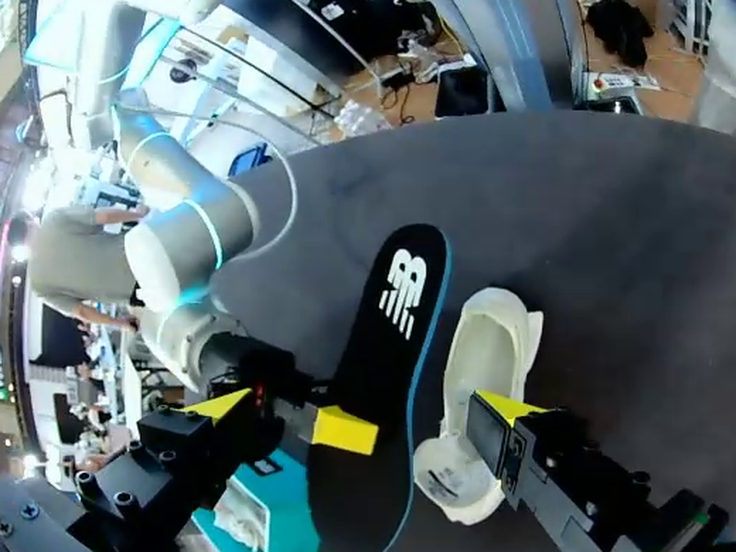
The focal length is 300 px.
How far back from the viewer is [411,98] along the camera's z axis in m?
1.50

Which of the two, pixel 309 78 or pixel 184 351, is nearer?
pixel 184 351

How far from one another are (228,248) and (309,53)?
1.81m

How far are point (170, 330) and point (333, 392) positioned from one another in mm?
208

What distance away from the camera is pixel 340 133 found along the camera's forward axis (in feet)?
5.67

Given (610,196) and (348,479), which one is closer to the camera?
(348,479)

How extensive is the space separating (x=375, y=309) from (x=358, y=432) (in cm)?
8.3

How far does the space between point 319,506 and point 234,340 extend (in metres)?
0.16

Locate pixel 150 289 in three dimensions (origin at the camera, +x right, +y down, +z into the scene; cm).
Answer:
(-24.8, 1.4, 27.7)

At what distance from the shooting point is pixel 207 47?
2.16 meters

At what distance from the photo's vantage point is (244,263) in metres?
0.69

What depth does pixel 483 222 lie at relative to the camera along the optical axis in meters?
0.38

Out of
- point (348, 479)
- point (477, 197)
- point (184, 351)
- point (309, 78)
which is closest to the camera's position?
point (348, 479)

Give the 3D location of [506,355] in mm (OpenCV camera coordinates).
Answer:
(138, 79, 269)

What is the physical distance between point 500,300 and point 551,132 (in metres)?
0.28

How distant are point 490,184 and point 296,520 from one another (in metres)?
0.60

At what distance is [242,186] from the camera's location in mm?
792

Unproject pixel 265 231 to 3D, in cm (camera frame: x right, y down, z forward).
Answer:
(-23.8, -10.4, 66.3)

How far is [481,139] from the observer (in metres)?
0.40

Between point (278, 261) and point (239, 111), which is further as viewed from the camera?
point (239, 111)

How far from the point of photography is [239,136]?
102.29 inches

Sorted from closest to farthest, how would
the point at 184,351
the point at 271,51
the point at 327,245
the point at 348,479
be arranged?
1. the point at 348,479
2. the point at 184,351
3. the point at 327,245
4. the point at 271,51

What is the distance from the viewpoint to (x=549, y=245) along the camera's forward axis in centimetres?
32.0
